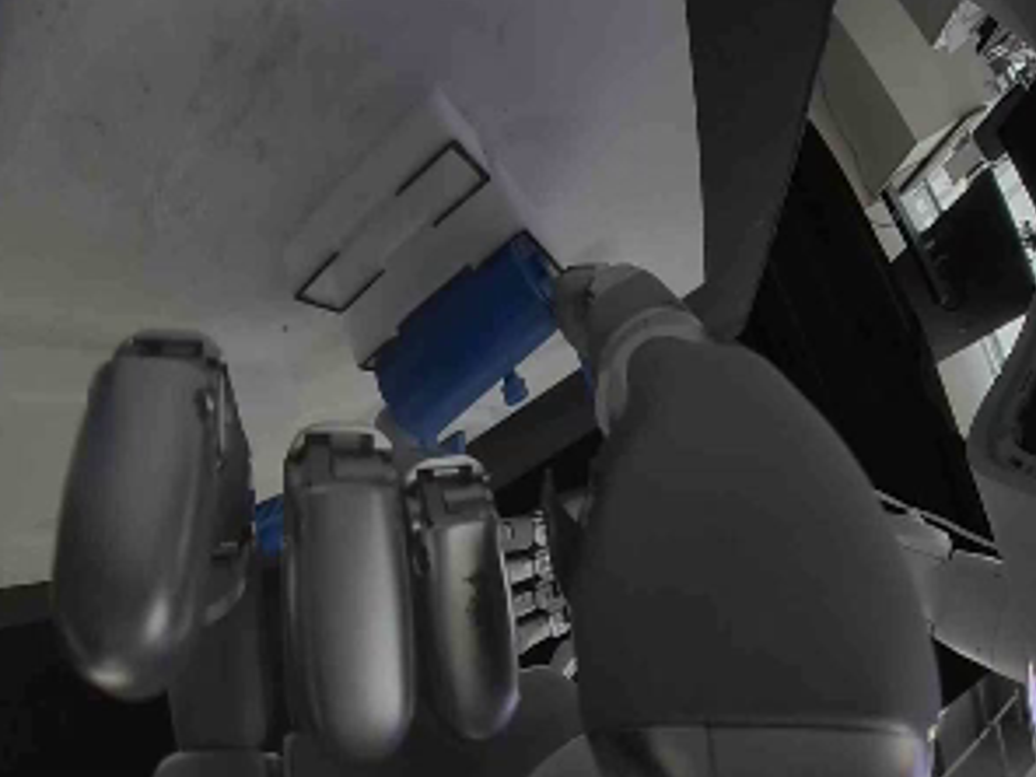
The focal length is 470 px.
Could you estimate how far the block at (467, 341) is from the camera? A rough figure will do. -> Looks like 13 centimetres.
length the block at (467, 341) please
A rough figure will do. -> Around 6 centimetres, longest side.
